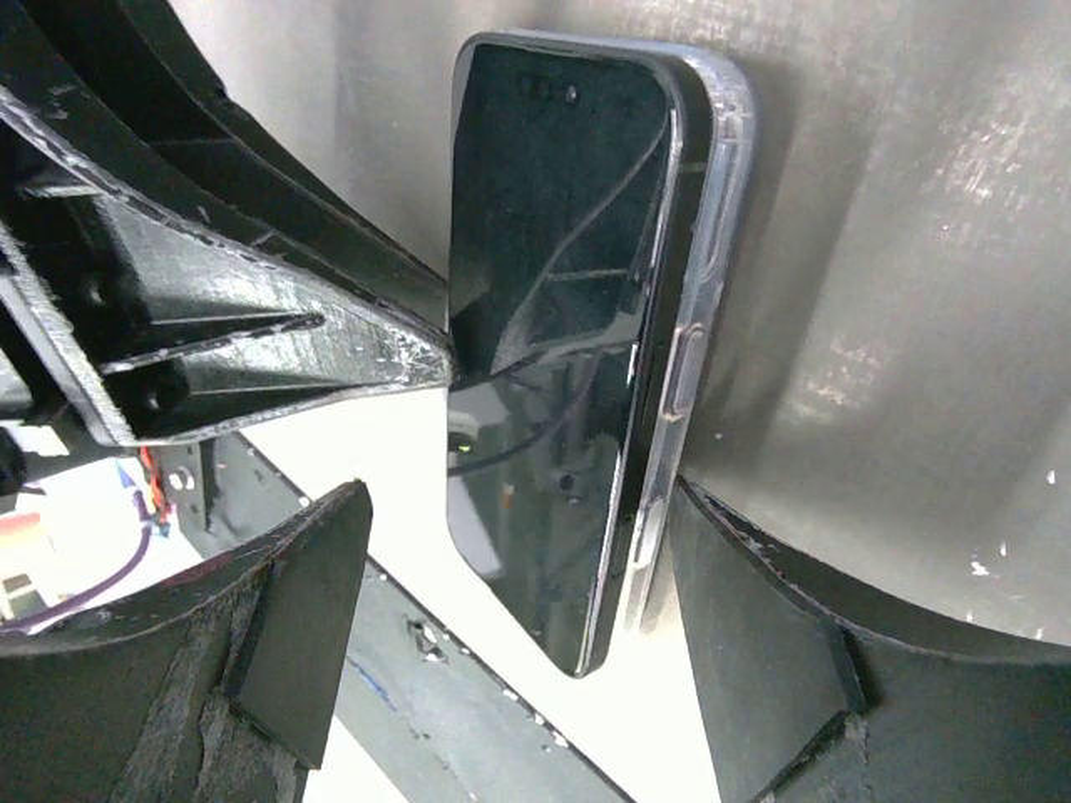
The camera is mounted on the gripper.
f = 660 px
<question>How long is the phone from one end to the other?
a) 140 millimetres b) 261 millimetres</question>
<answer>a) 140 millimetres</answer>
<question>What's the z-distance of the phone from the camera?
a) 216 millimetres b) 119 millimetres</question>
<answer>b) 119 millimetres</answer>
